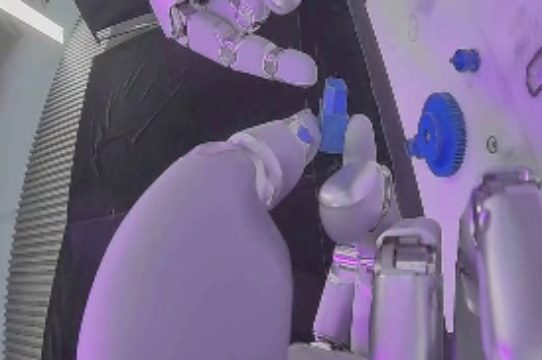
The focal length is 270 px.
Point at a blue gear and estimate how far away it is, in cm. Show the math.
Position in the image: (440, 134)
Endpoints: (429, 168), (456, 101)
Size in pixels = √((456 − 429)² + (168 − 101)²) = 72 px
True size ≈ 5.1 cm
Distance from the camera = focal length × true size / size in pixels = 270 × 5.1 / 72 = 19.1 cm
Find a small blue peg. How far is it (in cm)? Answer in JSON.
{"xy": [466, 61], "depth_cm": 15.7}
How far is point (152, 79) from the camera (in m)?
1.02
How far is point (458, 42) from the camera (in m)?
0.17
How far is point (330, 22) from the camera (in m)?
1.01
